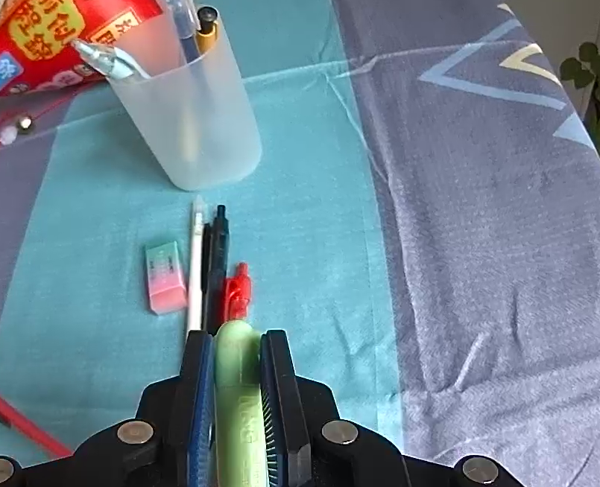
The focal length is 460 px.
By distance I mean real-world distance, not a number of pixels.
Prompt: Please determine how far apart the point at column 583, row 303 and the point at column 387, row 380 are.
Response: Approximately 11.0 cm.

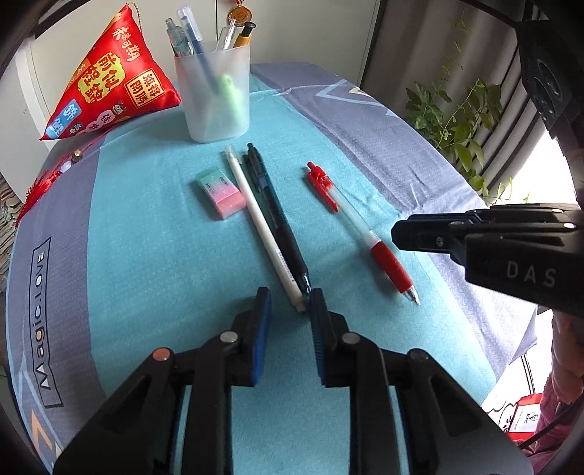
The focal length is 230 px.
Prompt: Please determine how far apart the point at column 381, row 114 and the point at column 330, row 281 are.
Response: Approximately 25.8 cm.

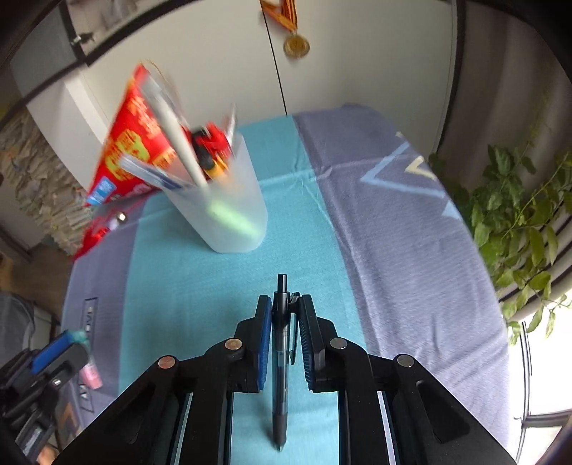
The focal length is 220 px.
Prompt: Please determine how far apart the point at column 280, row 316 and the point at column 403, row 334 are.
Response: Approximately 11.0 cm.

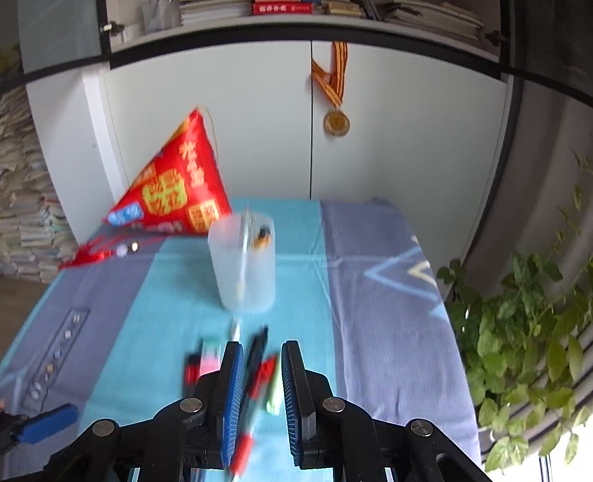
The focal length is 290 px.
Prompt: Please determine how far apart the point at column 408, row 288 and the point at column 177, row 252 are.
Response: Approximately 33.4 cm.

